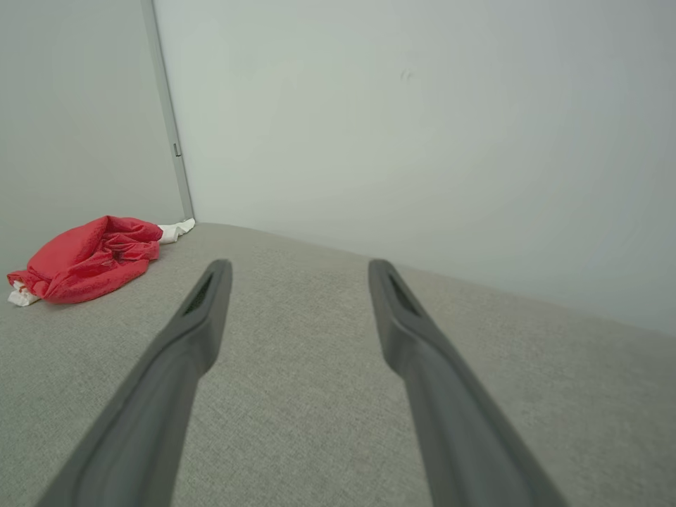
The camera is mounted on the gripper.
- i need the depth for the spot at pixel (x=84, y=157)
[cm] Use a full sentence.
- The distance from the camera to the spot at pixel (x=84, y=157) is 73 cm.
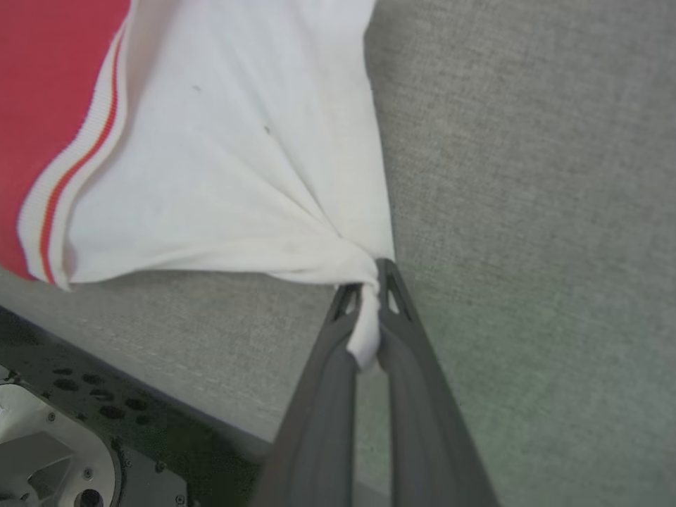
- i need the depth for the spot at pixel (x=192, y=85)
[cm] Use a full sentence.
- The distance from the camera to the spot at pixel (x=192, y=85) is 14 cm.
